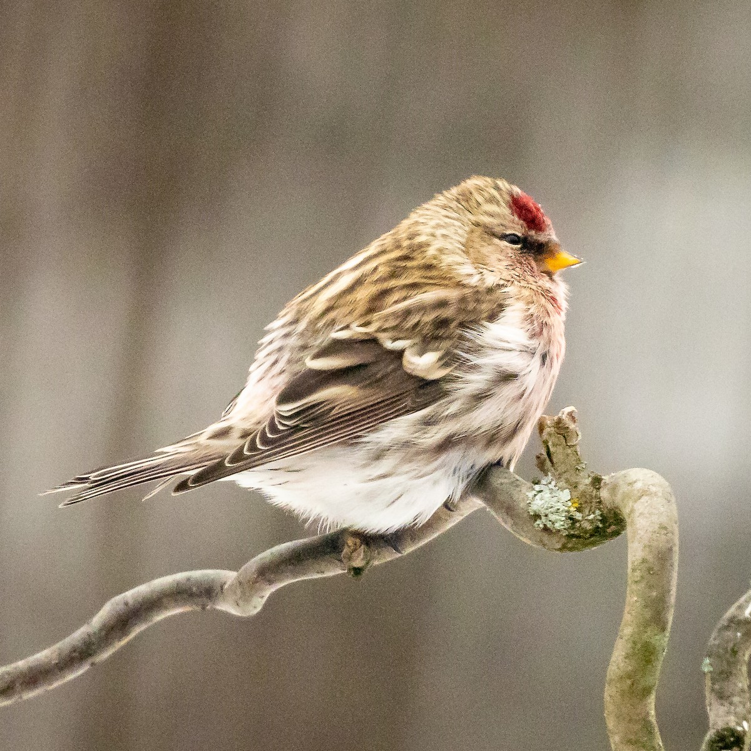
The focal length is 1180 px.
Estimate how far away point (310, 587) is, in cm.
27.0
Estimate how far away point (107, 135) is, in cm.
28.0
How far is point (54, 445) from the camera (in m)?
0.274
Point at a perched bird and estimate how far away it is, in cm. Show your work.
Pixel: (392, 372)
Opposite edges: (65, 503), (564, 251)
Span in pixels = √((564 − 65)² + (503 − 251)²) = 559 px
Real span ≈ 11.5 cm
Distance from the camera = focal length × real span / span in pixels = 1180 × 11.5 / 559 = 24.3 cm
